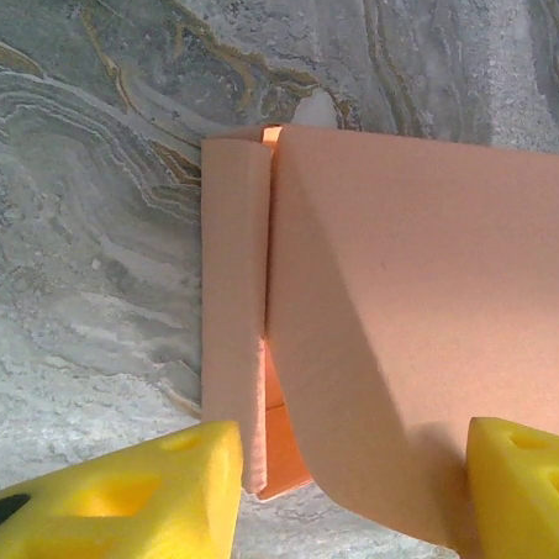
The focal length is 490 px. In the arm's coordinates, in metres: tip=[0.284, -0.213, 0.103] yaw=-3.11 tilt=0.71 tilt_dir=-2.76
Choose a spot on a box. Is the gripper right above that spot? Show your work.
Box: at (438, 288)
Where the gripper would land: (184, 323)
Offset right in the image ≈ 0.041 m
Offset up in the image ≈ 0.021 m
Image right, in the arm's axes = (cos(yaw), sin(yaw)) = (cos(-3.11), sin(-3.11)) = (-1.000, -0.032)
Image up, in the arm's axes = (-sin(yaw), cos(yaw)) = (0.032, -1.000)
Move = offset right × image right + offset up × image up = 0.041 × (-1.000, -0.032) + 0.021 × (0.032, -1.000) = (-0.040, -0.022) m
New position = tip + move = (0.284, -0.213) + (-0.040, -0.022) = (0.244, -0.235) m
Length of the move = √((-0.040)² + (-0.022)²) = 0.046 m
Lined up (within 0.02 m)? 0.046 ≥ 0.02, so no
